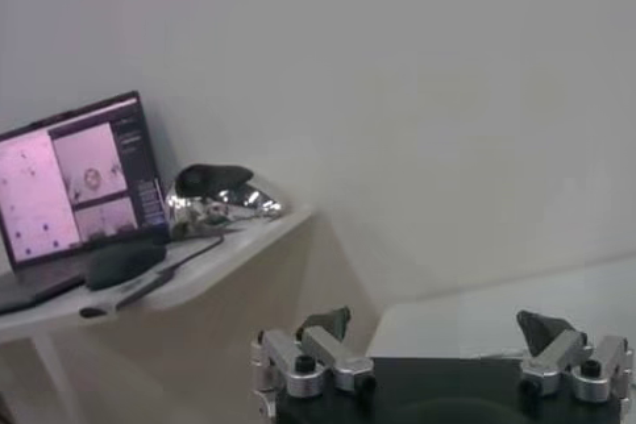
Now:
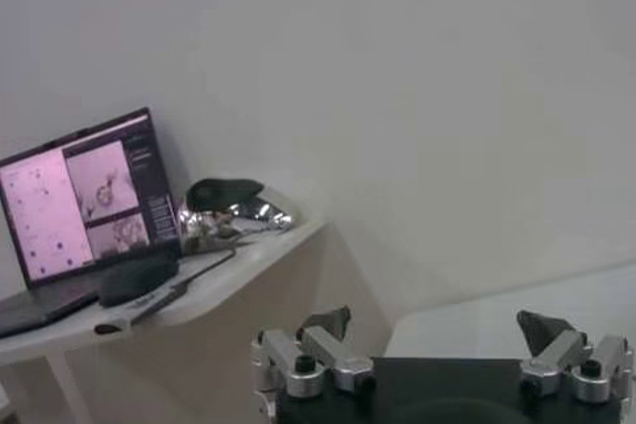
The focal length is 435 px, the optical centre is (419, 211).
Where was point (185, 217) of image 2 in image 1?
[173, 203]
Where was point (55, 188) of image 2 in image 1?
[42, 170]
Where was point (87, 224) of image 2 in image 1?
[74, 206]
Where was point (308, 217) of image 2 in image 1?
[297, 206]
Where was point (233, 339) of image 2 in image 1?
[220, 324]
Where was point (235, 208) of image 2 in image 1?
[224, 195]
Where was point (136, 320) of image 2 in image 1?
[121, 304]
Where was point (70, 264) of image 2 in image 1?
[56, 245]
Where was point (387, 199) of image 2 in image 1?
[377, 190]
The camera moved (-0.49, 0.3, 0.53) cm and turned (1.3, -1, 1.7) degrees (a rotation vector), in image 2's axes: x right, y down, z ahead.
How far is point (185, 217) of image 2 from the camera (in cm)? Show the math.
Same point in image 1: (173, 203)
Lens distortion: small
Without the rotation = (173, 203) rotated by (-1.3, 1, -1.7) degrees = (183, 220)
Shift in y = 220 - 217 = 3 px, too small to triangulate
Depth by eye ≈ 68.9 cm
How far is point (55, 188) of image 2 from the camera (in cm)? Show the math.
Same point in image 1: (42, 170)
Lens distortion: small
Without the rotation = (42, 170) rotated by (-1.3, 1, -1.7) degrees = (55, 191)
Shift in y = 191 - 188 = 3 px, too small to triangulate
Depth by eye ≈ 76.7 cm
